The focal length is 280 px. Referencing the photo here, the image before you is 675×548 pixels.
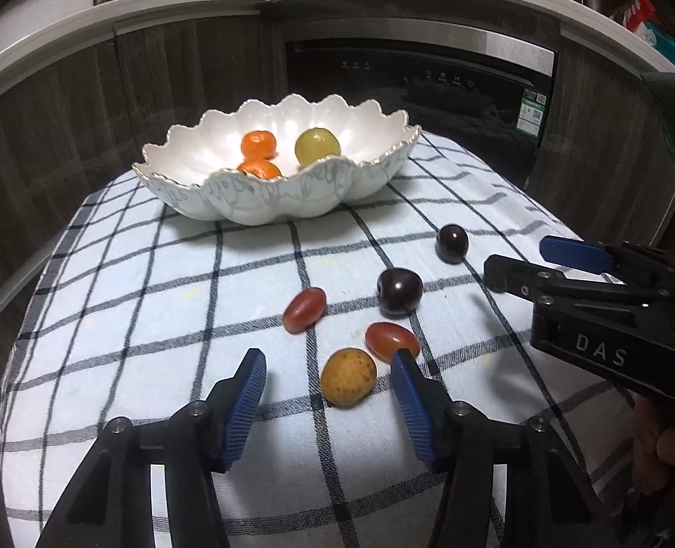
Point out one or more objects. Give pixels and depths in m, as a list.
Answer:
- white scalloped bowl (285, 199): 0.181 m
- red grape (391, 340): 0.136 m
- green fruit (318, 146): 0.262 m
- checked cloth (147, 337): 0.147 m
- small yellow-brown fruit (348, 375): 0.114 m

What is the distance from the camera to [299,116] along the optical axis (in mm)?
351

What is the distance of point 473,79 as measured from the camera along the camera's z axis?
1.240 feet

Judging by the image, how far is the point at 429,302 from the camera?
0.172 meters

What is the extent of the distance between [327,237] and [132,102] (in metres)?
0.492

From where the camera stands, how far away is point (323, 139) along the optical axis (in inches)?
10.30

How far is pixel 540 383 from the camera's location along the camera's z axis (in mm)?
124

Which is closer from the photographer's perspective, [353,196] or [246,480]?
[246,480]

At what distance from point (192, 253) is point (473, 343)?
211 mm

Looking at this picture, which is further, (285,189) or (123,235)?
(123,235)

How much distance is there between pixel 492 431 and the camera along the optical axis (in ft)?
0.218

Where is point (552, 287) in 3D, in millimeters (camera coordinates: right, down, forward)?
(89, 5, 93)

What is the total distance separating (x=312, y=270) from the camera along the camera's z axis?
0.193 m

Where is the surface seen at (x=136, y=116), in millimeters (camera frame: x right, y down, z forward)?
(-377, -305, 374)

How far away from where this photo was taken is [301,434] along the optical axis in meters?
0.113

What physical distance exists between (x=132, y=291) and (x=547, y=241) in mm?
303

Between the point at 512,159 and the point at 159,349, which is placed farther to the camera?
the point at 512,159

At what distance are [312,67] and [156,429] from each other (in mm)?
713
